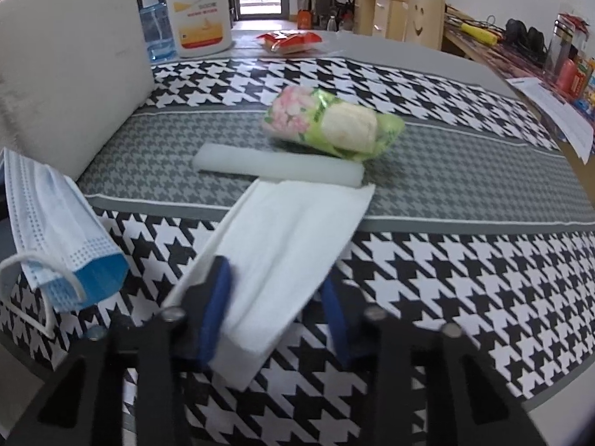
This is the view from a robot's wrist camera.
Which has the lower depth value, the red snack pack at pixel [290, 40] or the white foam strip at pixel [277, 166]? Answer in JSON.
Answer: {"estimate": "white foam strip"}
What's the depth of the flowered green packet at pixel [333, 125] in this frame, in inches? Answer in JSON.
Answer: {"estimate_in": 6}
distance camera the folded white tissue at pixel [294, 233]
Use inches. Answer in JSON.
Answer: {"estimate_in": 5}
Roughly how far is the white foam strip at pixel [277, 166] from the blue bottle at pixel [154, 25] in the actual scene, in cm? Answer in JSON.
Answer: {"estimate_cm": 31}
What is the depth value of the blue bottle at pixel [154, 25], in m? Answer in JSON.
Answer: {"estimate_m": 0.29}
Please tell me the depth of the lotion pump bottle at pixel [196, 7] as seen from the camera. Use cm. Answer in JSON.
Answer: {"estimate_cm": 26}
